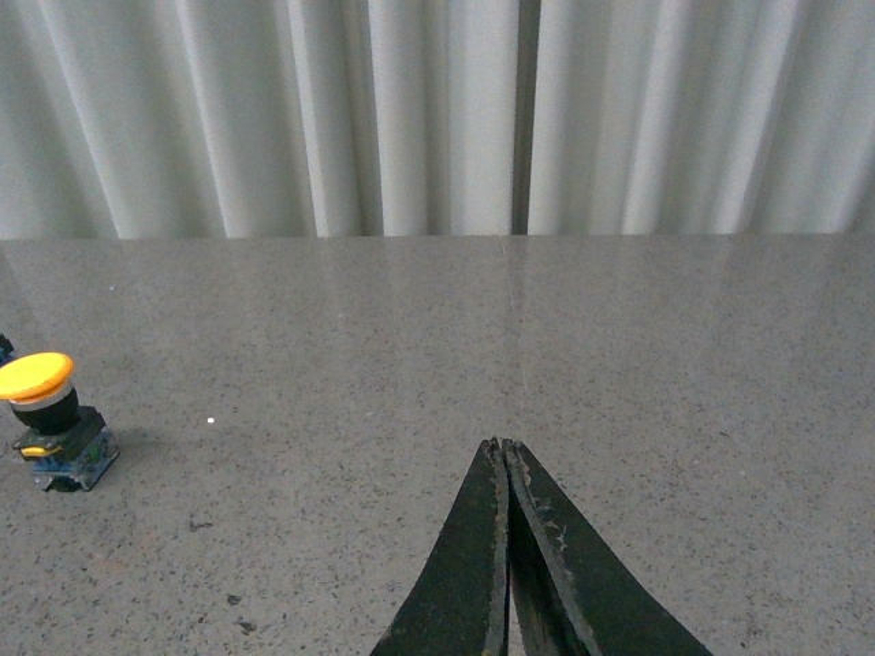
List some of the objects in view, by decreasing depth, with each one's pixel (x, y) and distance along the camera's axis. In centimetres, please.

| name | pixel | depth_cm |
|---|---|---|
| white curtain | [119, 118] | 62.4 |
| yellow and black button | [38, 388] | 28.1 |

